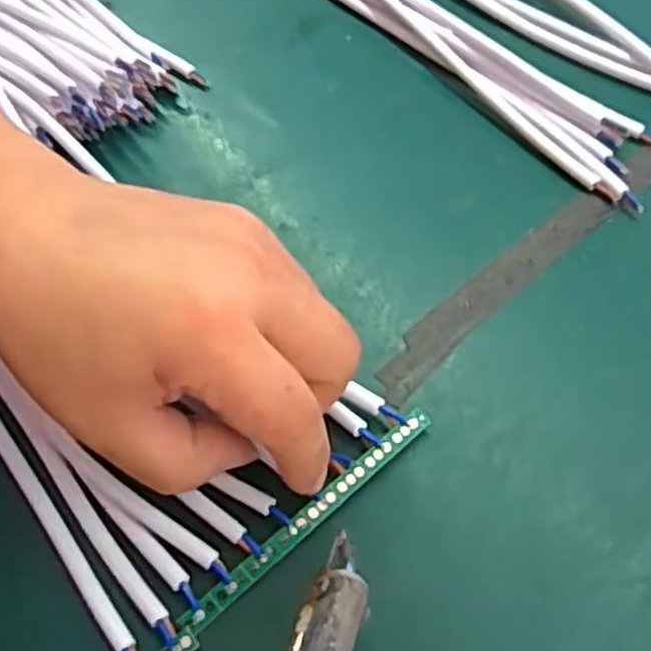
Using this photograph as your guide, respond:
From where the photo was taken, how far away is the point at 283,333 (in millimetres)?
228

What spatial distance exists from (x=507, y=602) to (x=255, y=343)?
0.383ft

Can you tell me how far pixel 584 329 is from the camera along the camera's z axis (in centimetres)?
29.3

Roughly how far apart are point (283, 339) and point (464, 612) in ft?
0.341

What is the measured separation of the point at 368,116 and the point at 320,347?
7.01 inches

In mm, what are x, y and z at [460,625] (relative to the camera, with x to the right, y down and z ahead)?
(44, 95, 238)

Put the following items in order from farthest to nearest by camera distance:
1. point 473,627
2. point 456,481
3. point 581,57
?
point 581,57
point 456,481
point 473,627

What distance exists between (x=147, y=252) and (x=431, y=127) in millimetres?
194

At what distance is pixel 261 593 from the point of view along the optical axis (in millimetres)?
250

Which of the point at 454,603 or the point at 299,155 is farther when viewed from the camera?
the point at 299,155

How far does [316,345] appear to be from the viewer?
237mm

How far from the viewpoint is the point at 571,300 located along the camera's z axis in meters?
0.300

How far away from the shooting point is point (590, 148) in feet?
1.104

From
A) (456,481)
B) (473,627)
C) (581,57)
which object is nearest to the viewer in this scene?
(473,627)

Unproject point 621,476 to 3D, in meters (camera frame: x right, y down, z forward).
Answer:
(0.103, 0.053, 0.258)

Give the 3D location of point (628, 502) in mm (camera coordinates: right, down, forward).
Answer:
(103, 61, 252)

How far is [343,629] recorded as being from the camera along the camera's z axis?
0.195 meters

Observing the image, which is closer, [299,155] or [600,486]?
[600,486]

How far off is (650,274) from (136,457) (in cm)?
20.7

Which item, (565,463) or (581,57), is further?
(581,57)

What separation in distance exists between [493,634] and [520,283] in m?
0.137

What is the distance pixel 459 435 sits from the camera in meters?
0.272

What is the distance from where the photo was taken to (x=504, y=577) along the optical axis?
0.244m
